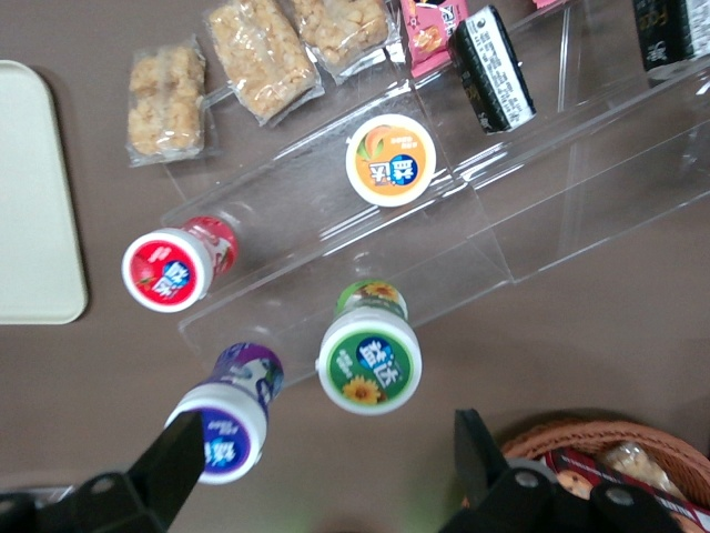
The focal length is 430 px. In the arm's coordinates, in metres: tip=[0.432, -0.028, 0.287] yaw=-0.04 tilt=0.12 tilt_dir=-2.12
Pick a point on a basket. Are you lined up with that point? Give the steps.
Basket: at (599, 455)
Where the gripper would land: (349, 340)
Gap right in the image ≈ 0.244 m
Gap up in the image ≈ -0.220 m
Image right, in the arm's axes = (cos(yaw), sin(yaw)) = (cos(-0.04), sin(-0.04)) = (0.999, -0.040)
Image up, in the arm's axes = (-sin(yaw), cos(yaw)) = (0.040, 0.999)
Move = gap right × image right + gap up × image up = 0.244 × (0.999, -0.040) + (-0.220) × (0.040, 0.999) = (0.235, -0.230) m
New position = tip + move = (0.432, -0.028) + (0.235, -0.230) = (0.667, -0.258) m
Length of the move = √(0.235² + (-0.230)²) = 0.329 m
Lined up (within 0.02 m)? 0.329 ≥ 0.02, so no
